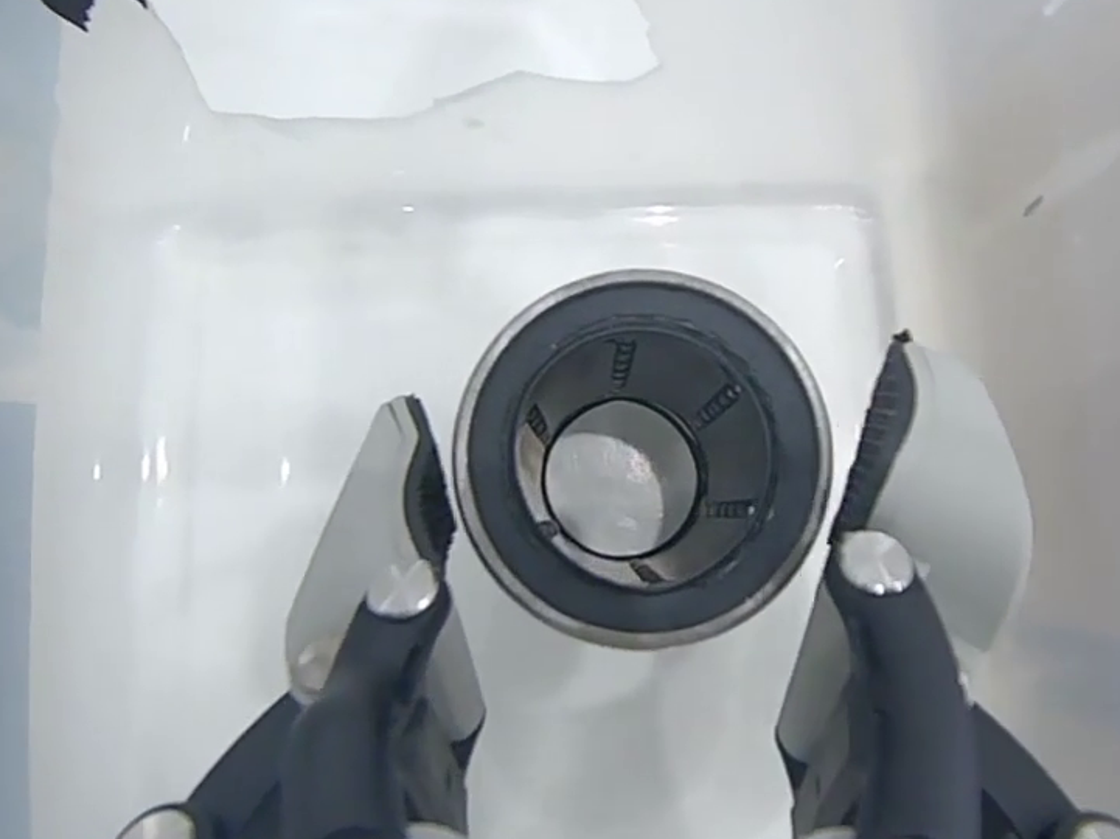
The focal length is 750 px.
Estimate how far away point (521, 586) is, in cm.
9.5
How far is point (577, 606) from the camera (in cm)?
9.5
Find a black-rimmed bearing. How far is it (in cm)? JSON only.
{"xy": [637, 435], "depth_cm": 16.6}
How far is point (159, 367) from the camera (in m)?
0.164
